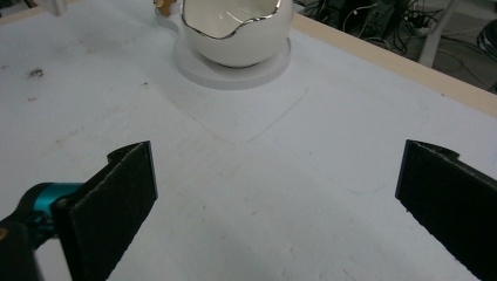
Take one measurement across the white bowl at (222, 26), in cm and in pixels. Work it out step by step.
Real size ≈ 11.7 cm
Edge pixels: (186, 33), (287, 33)
Size in the image = 287 - 186 = 101 px
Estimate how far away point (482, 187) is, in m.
0.063
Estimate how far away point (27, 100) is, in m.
0.314
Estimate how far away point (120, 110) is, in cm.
30.2
